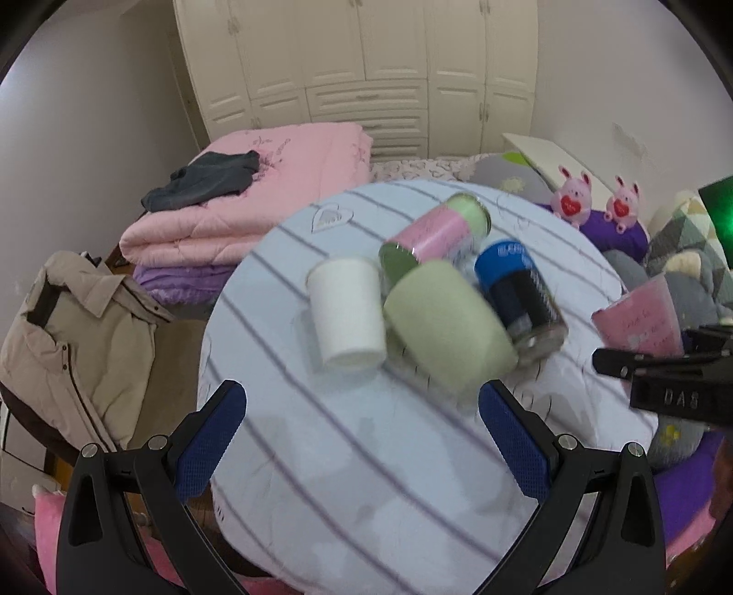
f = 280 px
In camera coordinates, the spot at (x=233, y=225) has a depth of 75.3 centimetres.
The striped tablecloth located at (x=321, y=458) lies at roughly 19.2 centimetres from the camera.
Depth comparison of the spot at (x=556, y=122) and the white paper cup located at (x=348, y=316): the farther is the spot at (x=556, y=122).
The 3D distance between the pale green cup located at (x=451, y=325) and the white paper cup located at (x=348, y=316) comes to 7.7 centimetres.
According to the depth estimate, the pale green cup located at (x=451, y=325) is 19.3 centimetres from the camera.
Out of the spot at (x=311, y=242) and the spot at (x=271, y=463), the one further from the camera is the spot at (x=311, y=242).
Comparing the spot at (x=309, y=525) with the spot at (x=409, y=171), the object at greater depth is the spot at (x=409, y=171).
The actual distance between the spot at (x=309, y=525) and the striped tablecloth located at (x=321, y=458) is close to 5.7 centimetres.
